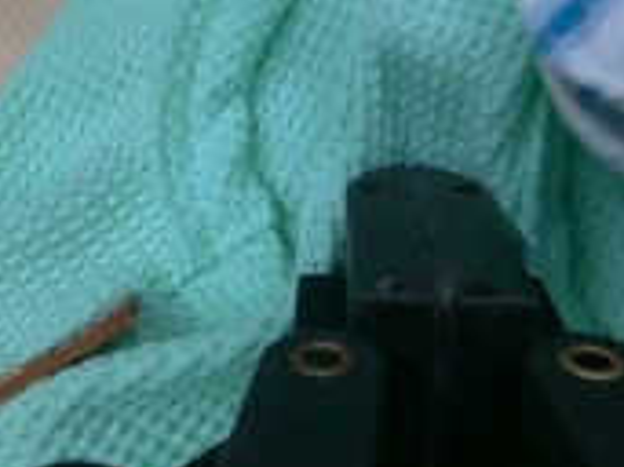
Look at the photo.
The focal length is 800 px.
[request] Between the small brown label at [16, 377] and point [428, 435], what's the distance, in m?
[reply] The direct distance between the small brown label at [16, 377] and point [428, 435] works out to 0.05 metres.
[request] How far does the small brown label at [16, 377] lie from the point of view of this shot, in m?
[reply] From where the picture was taken, the small brown label at [16, 377] is about 0.10 metres away.
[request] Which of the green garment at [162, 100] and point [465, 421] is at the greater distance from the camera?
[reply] Comparing point [465, 421] and the green garment at [162, 100], the more distant object is the green garment at [162, 100].
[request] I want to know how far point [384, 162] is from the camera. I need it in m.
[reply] From where the picture was taken, point [384, 162] is about 0.10 metres away.
